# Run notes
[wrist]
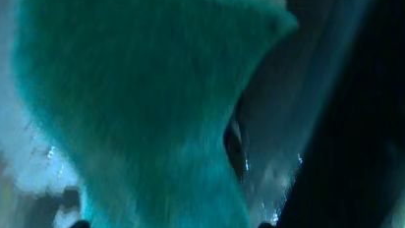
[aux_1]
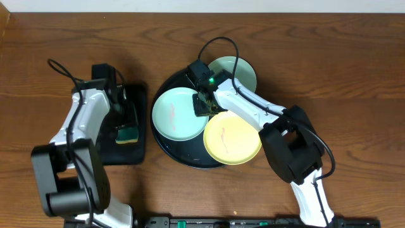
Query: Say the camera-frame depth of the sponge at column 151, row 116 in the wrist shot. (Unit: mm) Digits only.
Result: 88
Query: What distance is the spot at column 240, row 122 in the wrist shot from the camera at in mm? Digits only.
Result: 120
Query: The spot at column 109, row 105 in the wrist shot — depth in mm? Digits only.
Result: 85
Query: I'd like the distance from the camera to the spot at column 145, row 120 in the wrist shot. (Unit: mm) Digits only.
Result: 88
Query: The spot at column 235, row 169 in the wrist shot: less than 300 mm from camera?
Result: Yes
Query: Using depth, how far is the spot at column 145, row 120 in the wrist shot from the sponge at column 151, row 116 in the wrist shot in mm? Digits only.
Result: 2
